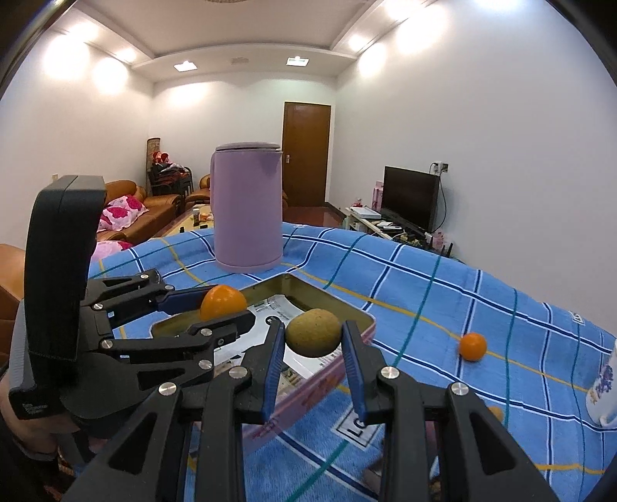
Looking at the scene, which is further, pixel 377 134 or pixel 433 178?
pixel 377 134

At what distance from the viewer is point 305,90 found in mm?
3566

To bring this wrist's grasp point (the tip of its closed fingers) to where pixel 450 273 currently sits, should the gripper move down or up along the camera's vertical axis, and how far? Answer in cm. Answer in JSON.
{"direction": "up", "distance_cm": 2.5}

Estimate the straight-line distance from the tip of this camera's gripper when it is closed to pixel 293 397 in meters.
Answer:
0.070

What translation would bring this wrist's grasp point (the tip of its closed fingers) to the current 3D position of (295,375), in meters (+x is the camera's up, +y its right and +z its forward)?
(-0.074, -0.016, 0.092)

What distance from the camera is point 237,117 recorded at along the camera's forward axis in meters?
3.541

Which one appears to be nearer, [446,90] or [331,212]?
[446,90]

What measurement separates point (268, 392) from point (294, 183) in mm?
4513

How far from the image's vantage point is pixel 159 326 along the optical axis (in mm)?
205

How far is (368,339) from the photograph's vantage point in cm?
23.0

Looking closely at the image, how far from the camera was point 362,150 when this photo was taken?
9.520ft

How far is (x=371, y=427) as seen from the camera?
16.8 cm

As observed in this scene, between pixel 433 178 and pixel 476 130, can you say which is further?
pixel 433 178

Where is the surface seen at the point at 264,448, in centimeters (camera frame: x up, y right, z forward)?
(-14.8, -3.8, 14.8)

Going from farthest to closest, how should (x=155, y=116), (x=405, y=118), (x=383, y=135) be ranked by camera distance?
(x=155, y=116), (x=383, y=135), (x=405, y=118)

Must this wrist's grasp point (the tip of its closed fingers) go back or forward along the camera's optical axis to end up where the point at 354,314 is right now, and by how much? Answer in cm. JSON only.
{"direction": "forward", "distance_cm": 13.1}

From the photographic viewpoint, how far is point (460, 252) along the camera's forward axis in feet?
4.749

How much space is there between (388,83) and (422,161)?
118.4 cm

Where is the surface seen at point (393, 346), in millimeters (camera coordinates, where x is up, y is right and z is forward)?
(-99, 101, 265)

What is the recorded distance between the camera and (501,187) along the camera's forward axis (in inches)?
40.43

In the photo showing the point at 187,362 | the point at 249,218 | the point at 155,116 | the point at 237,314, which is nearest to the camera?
the point at 187,362

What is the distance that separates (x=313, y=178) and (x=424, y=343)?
4.404m

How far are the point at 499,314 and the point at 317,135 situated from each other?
14.704 ft

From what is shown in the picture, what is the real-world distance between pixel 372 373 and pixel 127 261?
1.577ft

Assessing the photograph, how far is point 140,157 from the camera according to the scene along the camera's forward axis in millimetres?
3163

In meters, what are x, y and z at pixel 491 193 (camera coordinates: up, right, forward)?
(0.453, 1.132, 1.119)

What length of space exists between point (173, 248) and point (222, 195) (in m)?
0.169
